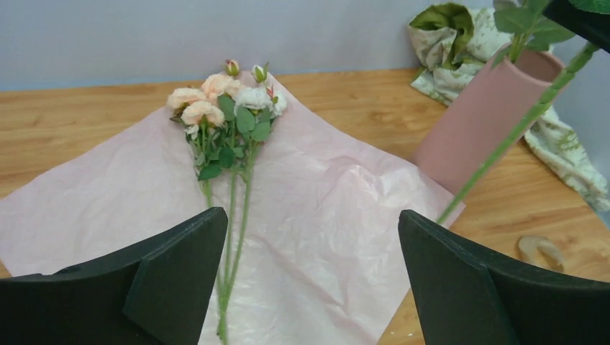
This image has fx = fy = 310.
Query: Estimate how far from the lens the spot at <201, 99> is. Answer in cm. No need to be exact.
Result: 56 cm
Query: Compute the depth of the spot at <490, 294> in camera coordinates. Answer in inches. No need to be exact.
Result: 3 in
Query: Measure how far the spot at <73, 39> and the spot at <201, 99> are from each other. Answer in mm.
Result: 235 mm
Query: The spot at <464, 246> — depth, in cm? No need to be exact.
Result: 10 cm
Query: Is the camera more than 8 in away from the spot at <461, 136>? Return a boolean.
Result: true
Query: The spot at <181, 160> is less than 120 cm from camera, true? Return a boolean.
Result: true
